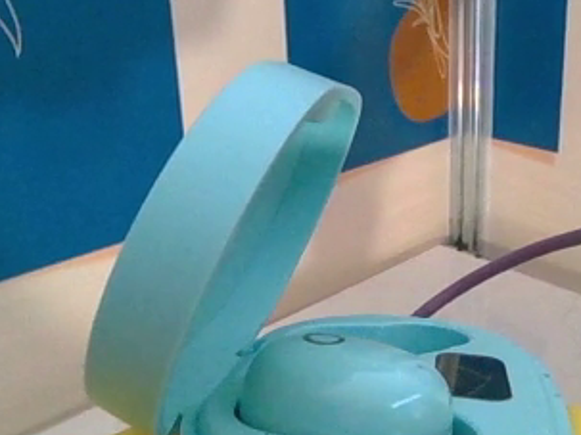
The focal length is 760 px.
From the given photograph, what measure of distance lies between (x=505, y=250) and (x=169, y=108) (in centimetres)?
50.2

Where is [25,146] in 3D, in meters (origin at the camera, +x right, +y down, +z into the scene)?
(-0.209, -0.058, 0.622)

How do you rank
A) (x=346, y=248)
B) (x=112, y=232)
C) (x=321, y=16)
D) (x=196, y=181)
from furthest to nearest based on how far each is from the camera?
(x=346, y=248) → (x=321, y=16) → (x=112, y=232) → (x=196, y=181)

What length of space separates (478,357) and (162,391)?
0.037m

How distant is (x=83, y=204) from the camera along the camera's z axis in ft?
2.180

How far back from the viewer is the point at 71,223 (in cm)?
66.3

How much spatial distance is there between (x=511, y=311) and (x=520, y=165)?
0.718ft

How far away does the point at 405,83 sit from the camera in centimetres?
87.8

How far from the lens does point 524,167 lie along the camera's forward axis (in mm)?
915

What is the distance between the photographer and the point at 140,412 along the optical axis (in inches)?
2.74

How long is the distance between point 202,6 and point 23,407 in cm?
38.3

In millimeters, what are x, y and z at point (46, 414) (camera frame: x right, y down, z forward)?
(-211, 172, 696)

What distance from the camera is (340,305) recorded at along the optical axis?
82.3 centimetres

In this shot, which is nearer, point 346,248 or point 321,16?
point 321,16

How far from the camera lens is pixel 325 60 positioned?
0.791m

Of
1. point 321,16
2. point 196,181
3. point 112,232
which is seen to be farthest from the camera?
point 321,16

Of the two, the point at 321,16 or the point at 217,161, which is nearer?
the point at 217,161

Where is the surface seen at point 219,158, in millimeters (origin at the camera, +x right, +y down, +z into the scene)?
(-6, -5, 69)

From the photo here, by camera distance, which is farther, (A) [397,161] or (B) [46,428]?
(A) [397,161]

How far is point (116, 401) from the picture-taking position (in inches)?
2.76

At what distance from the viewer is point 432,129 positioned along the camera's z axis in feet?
3.047

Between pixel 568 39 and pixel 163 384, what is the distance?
0.846 m

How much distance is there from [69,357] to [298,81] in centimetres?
66.5
